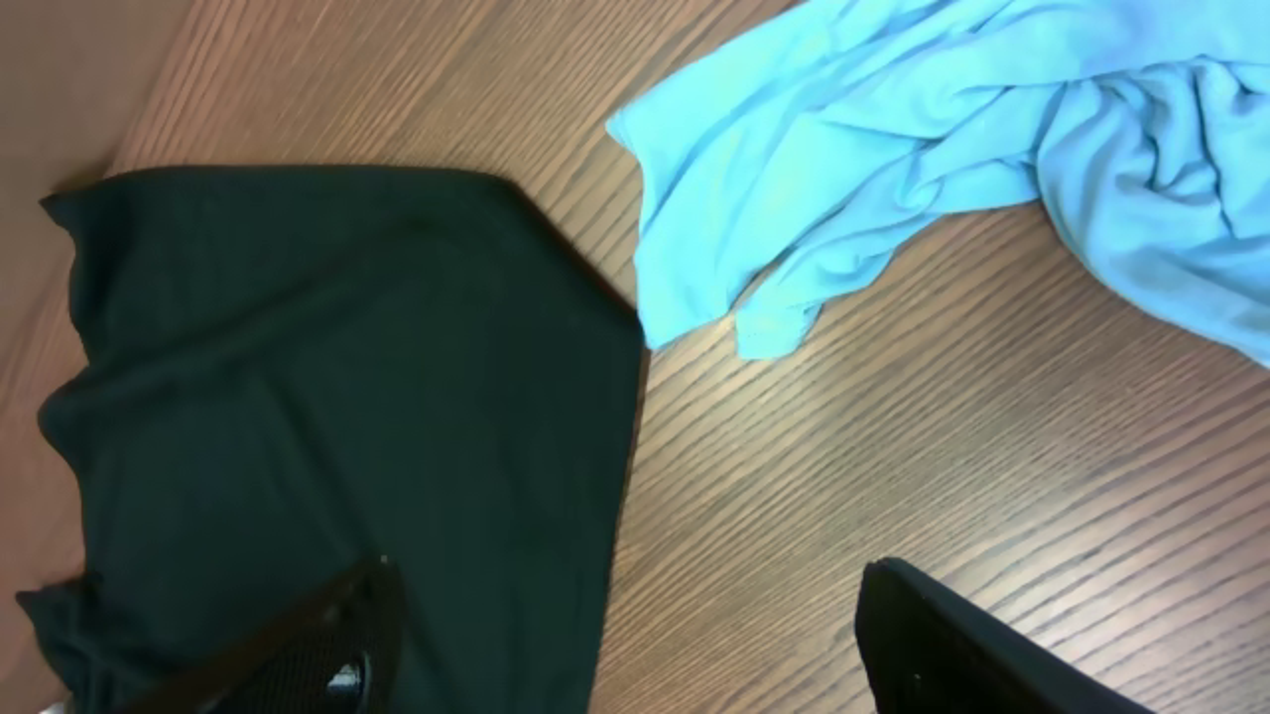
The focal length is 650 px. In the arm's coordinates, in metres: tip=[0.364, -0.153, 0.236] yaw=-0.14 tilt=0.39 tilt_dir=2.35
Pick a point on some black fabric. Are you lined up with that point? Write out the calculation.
Black fabric: pixel (350, 397)
Where the gripper would land: (780, 337)
Error right in the image ≈ -0.275 m
Error up in the image ≈ -0.059 m
Image right, in the arm's axes = (cos(yaw), sin(yaw)) = (cos(-0.14), sin(-0.14)) = (0.990, -0.140)
Image up, in the arm's axes = (-sin(yaw), cos(yaw)) = (0.140, 0.990)
Move = error right * image right + error up * image up = -0.275 * (0.990, -0.140) + (-0.059) * (0.140, 0.990) = (-0.281, -0.020) m
New position = tip + move = (0.364, -0.153) + (-0.281, -0.020) = (0.083, -0.173) m
Distance to move = sqrt((-0.281)^2 + (-0.020)^2) = 0.282 m
Lined up (within 0.02 m)? 0.282 >= 0.02, so no
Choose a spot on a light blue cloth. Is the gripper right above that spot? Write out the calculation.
Light blue cloth: pixel (884, 116)
Where the gripper would land: (780, 337)
Error right in the image ≈ 0.038 m
Error up in the image ≈ 0.096 m
Image right, in the arm's axes = (cos(yaw), sin(yaw)) = (cos(-0.14), sin(-0.14)) = (0.990, -0.140)
Image up, in the arm's axes = (-sin(yaw), cos(yaw)) = (0.140, 0.990)
Move = error right * image right + error up * image up = 0.038 * (0.990, -0.140) + 0.096 * (0.140, 0.990) = (0.051, 0.090) m
New position = tip + move = (0.364, -0.153) + (0.051, 0.090) = (0.415, -0.063) m
Distance to move = sqrt(0.051^2 + 0.090^2) = 0.103 m
Lined up (within 0.02 m)? 0.103 >= 0.02, so no
